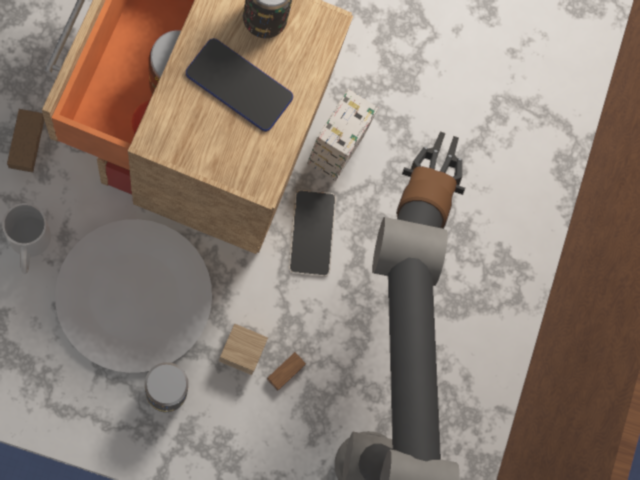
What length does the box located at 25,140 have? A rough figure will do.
0.1 m
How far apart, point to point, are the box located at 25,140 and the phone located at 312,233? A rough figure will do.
0.5 m
